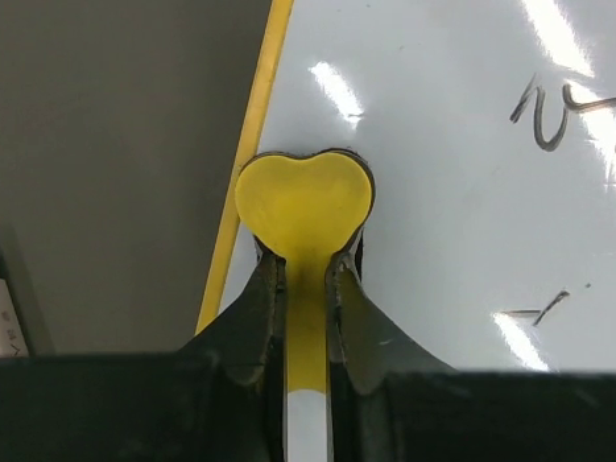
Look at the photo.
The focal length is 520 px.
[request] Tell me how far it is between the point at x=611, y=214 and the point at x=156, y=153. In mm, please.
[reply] around 188 mm
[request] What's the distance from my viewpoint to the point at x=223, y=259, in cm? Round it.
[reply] around 17 cm
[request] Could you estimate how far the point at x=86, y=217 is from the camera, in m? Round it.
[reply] around 0.24 m
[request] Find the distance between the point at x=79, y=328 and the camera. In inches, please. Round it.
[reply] around 9 in
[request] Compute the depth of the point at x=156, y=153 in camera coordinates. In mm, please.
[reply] around 241 mm
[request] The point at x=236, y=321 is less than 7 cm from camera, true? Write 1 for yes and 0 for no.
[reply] 0
